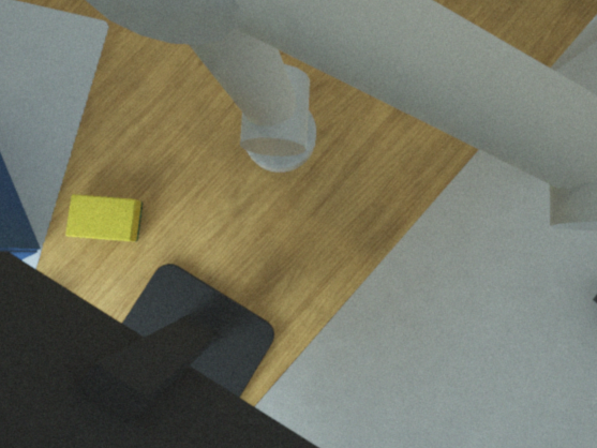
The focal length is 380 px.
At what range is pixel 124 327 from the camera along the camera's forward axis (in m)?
0.508

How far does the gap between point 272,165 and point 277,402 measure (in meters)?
1.065

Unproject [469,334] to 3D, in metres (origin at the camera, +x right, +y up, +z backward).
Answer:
(0.629, -0.406, -1.385)

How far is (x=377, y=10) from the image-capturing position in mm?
220

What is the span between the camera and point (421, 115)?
26.5 centimetres

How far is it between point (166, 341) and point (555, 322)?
1.453m

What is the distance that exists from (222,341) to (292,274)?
0.492 ft

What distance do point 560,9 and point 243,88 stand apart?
636 mm

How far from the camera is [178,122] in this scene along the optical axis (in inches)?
25.46

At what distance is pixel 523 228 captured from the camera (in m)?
1.412

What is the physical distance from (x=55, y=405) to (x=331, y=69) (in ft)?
1.083

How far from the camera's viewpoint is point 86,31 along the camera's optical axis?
0.660 meters

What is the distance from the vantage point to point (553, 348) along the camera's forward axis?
137.6 centimetres

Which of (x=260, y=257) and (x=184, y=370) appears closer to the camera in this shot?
(x=184, y=370)

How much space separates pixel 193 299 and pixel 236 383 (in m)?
0.146

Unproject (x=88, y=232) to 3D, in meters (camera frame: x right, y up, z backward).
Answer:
(-0.327, -0.012, -0.606)

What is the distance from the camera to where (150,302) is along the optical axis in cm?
61.4

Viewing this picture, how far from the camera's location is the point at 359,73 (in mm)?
245

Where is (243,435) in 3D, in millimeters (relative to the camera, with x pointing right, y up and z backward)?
(-60, -231, -423)

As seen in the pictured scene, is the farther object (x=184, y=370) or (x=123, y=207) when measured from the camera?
(x=123, y=207)
